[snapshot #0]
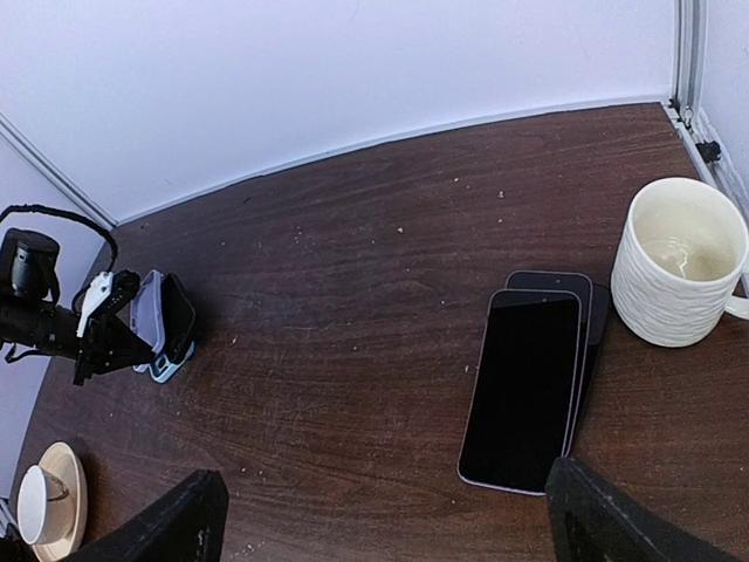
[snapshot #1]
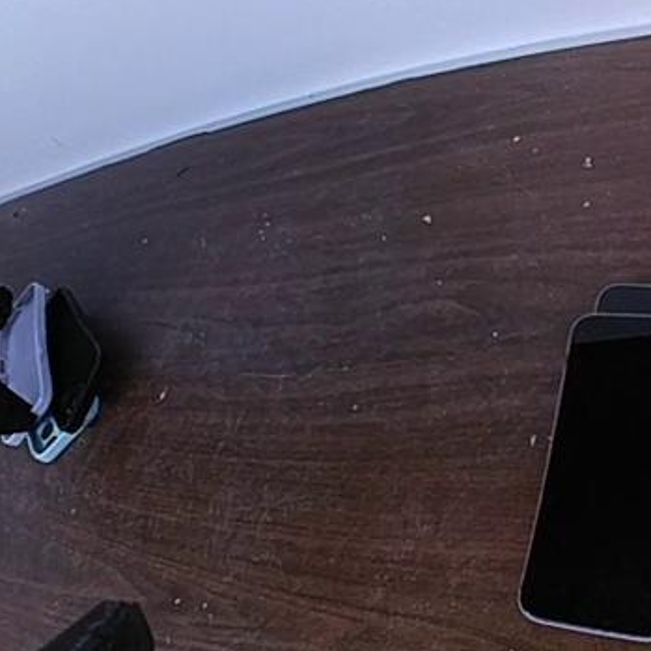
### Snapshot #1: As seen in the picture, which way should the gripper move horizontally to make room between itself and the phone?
left

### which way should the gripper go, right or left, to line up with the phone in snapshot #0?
right

